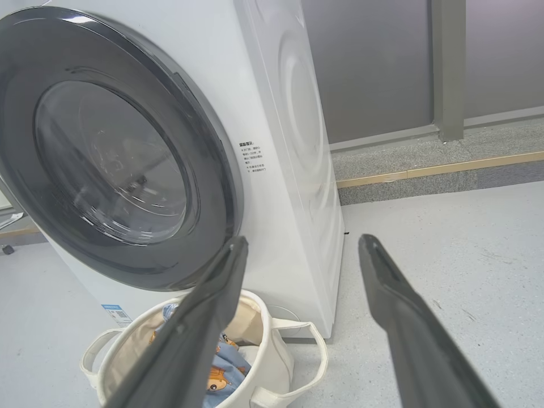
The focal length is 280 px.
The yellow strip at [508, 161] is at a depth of 35 in.
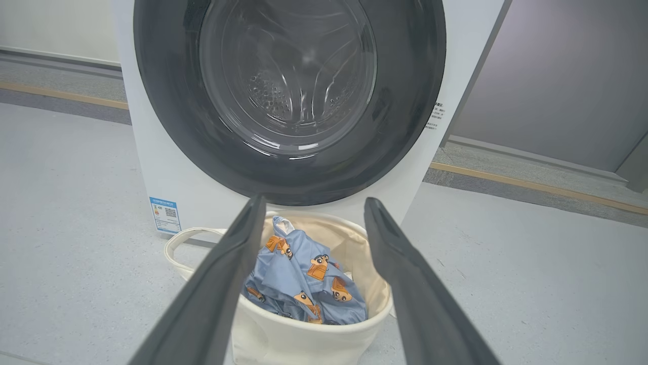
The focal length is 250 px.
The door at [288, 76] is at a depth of 18 in.
